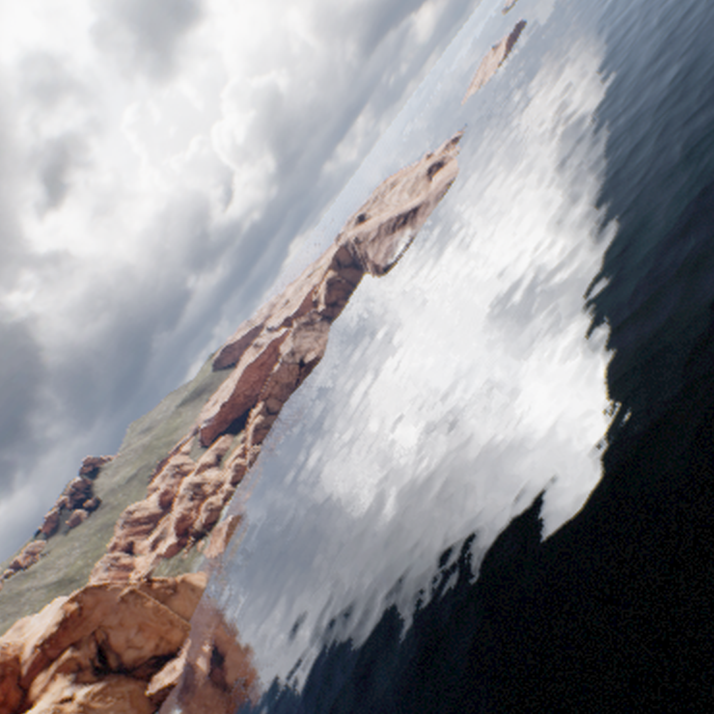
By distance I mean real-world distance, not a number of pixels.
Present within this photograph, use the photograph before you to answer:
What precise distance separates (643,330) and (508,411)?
14.9m

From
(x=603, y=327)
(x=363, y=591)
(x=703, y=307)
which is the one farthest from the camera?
(x=363, y=591)

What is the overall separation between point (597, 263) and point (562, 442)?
2296 centimetres

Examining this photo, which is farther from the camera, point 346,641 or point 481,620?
point 346,641

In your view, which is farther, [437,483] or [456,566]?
[437,483]

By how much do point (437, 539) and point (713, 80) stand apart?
181 feet

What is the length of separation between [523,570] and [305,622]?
34.3m

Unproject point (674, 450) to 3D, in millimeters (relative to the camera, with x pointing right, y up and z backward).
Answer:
(19929, -5940, -36498)

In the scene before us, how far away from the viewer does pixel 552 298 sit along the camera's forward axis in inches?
2571

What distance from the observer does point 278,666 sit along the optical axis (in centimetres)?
6533

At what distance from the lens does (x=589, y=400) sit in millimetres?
47680

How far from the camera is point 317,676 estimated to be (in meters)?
56.5

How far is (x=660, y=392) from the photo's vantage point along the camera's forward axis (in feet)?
135

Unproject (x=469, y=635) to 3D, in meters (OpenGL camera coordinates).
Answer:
(8.22, -20.18, -41.46)

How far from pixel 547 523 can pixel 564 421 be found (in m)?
9.87

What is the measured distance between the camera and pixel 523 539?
43.4 meters

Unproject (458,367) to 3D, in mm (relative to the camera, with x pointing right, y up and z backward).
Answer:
(12818, -1775, -75748)

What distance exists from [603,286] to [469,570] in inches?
1163

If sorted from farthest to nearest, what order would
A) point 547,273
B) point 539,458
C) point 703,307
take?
1. point 547,273
2. point 539,458
3. point 703,307

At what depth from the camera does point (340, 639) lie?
57.3 meters

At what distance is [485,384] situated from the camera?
65929 millimetres

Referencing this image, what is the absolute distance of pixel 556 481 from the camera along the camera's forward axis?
44.6m

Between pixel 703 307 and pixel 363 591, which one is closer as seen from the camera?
pixel 703 307
